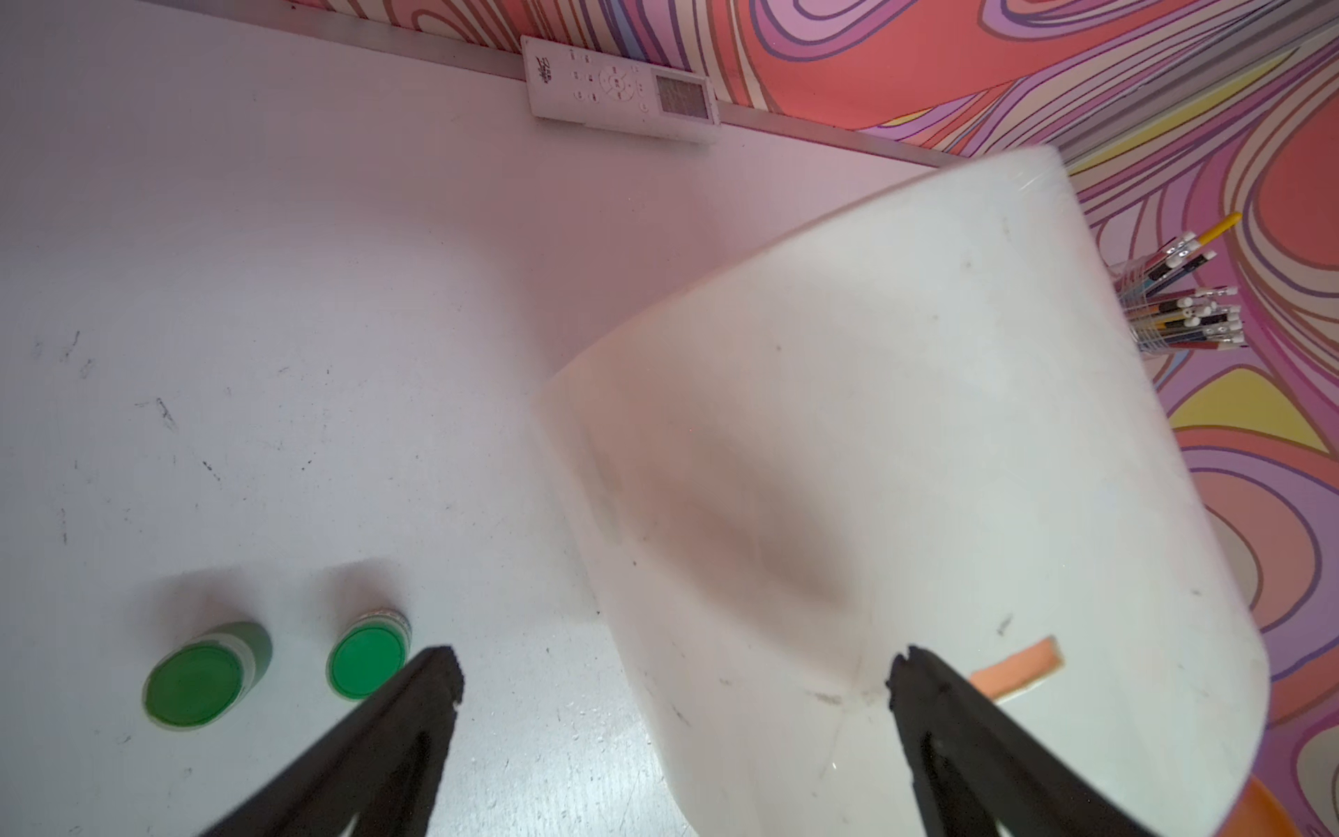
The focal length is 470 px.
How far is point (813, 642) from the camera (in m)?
0.110
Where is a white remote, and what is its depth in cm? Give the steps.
Pixel: (619, 91)
Edges: (525, 75), (718, 116)
Span in the image = √((718 − 525)² + (116 − 75)²) = 197 px
Real span ≈ 15.4 cm
Depth = focal length × real span ÷ span in the image = 470 × 15.4 ÷ 197 = 36.7 cm
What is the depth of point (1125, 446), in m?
0.124
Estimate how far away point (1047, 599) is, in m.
0.110
